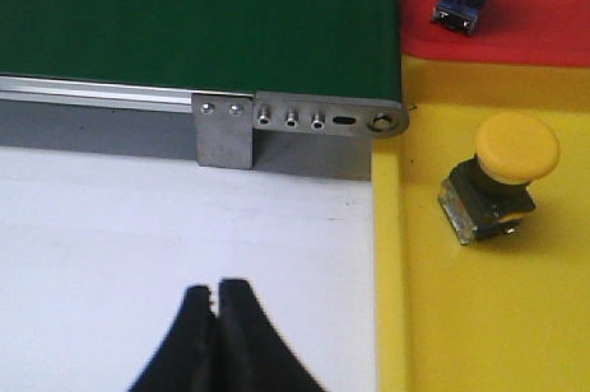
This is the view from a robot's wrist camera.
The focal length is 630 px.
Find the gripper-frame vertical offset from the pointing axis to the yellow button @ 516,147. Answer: 2.7 cm down
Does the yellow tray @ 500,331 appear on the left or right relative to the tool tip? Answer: right
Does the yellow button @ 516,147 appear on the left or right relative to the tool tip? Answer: right
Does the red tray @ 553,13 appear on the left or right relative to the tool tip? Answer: right
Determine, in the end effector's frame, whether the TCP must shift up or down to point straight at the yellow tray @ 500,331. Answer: down
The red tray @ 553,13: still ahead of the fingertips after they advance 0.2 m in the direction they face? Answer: yep
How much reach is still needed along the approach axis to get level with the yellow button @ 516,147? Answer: around 18.2 cm
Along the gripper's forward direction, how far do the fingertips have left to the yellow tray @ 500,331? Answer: around 17.6 cm
